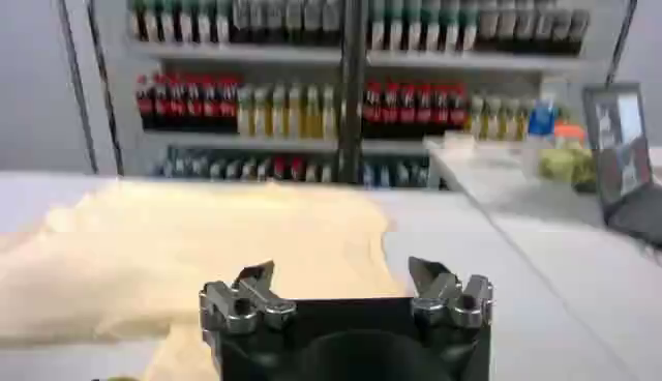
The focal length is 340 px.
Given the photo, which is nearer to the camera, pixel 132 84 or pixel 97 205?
pixel 97 205

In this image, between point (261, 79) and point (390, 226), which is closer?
point (390, 226)

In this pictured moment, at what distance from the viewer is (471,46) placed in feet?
4.35

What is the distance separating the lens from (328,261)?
399mm

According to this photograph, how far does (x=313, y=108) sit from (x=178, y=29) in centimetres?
60.1

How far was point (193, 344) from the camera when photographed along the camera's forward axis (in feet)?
0.95

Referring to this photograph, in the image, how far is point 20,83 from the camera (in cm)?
205.3

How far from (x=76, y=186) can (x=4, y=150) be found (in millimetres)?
2466

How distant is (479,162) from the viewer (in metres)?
0.73

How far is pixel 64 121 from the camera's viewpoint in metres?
2.13

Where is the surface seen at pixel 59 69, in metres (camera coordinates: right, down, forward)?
(-1.632, -0.752, 2.005)

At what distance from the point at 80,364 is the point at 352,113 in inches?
47.05

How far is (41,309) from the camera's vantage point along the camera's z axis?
31.5 centimetres

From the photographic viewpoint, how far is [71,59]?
6.461 feet

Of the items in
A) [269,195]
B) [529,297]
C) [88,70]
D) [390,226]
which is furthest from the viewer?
[88,70]

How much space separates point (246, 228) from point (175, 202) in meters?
0.14

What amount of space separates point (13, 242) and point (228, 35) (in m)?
1.15

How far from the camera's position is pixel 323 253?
0.41 m

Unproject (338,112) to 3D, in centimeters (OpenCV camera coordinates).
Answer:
(1.5, -34.8, 141.0)

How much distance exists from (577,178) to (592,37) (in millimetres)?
1045

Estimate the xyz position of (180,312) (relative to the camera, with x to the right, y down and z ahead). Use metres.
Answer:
(-0.145, 0.107, 0.318)

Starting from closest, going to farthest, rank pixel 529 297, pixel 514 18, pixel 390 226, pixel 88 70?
1. pixel 529 297
2. pixel 390 226
3. pixel 514 18
4. pixel 88 70
